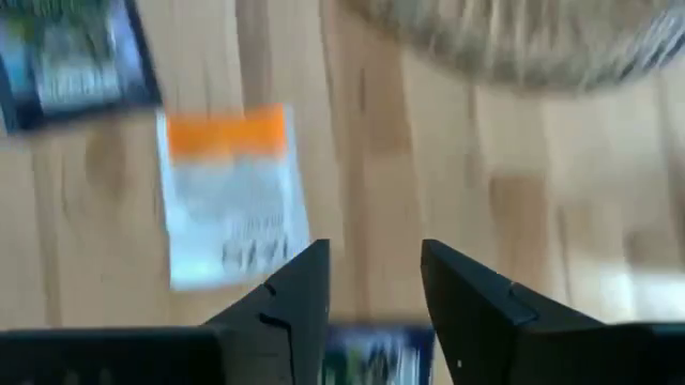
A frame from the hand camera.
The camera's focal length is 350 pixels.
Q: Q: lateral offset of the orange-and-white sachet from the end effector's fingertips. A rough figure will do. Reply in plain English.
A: The left/right gap between the gripper fingers and the orange-and-white sachet measures 67 mm to the left.
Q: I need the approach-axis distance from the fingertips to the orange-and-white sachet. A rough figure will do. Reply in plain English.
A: The axial distance from the jaws to the orange-and-white sachet is 59 mm.
